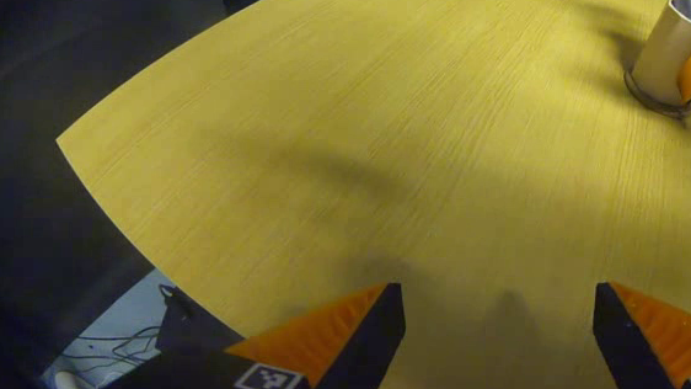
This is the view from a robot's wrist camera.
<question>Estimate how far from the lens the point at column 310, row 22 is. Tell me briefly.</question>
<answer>It's about 38.3 cm away.</answer>
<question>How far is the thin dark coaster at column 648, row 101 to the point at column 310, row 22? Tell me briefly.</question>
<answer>roughly 36.3 cm</answer>
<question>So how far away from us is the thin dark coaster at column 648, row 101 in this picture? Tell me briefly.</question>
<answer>I'd estimate 28.2 cm.</answer>
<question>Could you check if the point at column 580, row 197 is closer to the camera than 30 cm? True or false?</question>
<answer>True</answer>
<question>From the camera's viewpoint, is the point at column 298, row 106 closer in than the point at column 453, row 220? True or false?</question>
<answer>False</answer>
